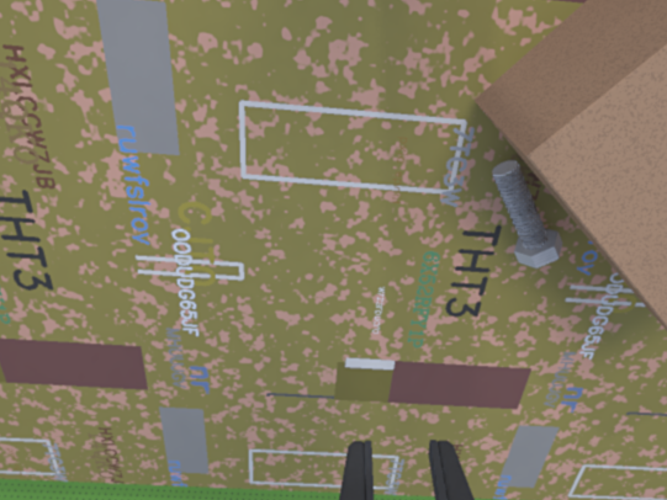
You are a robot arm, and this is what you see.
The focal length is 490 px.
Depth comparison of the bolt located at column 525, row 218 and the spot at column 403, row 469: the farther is the spot at column 403, row 469.
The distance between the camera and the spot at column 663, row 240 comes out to 20.7 cm.
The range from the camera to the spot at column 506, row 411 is 39.7 cm.
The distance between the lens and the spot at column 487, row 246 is 32.0 cm.
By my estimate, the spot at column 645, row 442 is 41.3 cm from the camera.
